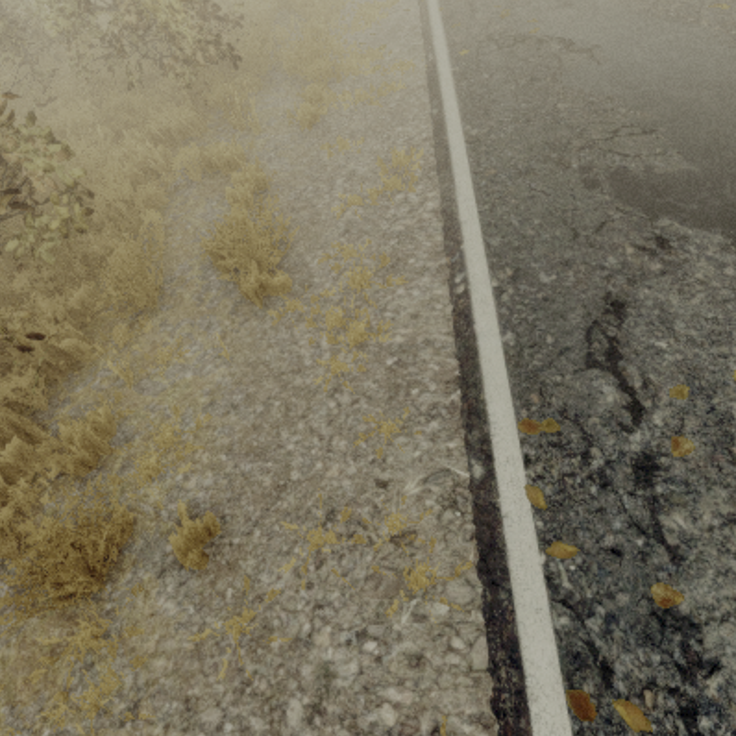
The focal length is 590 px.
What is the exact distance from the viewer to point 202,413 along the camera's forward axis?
4.60 metres

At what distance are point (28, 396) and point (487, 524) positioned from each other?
3737 mm

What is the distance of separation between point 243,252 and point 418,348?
1875 mm

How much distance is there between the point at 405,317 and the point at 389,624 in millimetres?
2315

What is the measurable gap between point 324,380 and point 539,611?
2.17 m

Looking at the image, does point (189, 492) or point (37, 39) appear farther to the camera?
point (37, 39)

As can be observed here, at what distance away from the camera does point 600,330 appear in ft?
13.7

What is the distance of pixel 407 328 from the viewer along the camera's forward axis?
188 inches

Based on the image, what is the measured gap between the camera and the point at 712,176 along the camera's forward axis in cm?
498

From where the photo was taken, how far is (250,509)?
4007 mm

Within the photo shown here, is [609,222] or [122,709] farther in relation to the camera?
[609,222]

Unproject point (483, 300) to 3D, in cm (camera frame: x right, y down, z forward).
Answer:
(91, -56, 464)

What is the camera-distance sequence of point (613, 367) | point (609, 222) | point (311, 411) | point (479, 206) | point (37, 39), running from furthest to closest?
point (37, 39)
point (479, 206)
point (609, 222)
point (311, 411)
point (613, 367)

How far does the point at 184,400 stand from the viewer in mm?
4717

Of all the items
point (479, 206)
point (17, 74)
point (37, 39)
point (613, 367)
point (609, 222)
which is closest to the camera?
point (613, 367)

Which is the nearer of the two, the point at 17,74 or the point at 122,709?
the point at 122,709

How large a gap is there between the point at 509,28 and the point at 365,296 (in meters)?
5.61

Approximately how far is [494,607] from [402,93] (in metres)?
6.59

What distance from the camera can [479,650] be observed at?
321 centimetres

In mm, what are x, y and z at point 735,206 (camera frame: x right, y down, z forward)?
(2970, -1331, 4691)

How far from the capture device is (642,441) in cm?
361

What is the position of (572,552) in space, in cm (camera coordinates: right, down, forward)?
(107, 94, 330)

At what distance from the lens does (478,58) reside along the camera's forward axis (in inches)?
298
